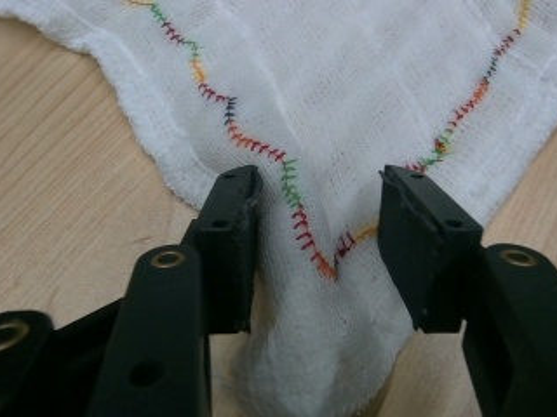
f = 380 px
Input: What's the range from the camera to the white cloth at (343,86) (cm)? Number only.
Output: 12
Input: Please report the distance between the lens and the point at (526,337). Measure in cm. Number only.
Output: 5
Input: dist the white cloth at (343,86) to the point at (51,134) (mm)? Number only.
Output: 99
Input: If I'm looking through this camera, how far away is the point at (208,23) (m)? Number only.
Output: 0.14
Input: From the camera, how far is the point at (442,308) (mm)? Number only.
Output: 75
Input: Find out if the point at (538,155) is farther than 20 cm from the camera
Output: No
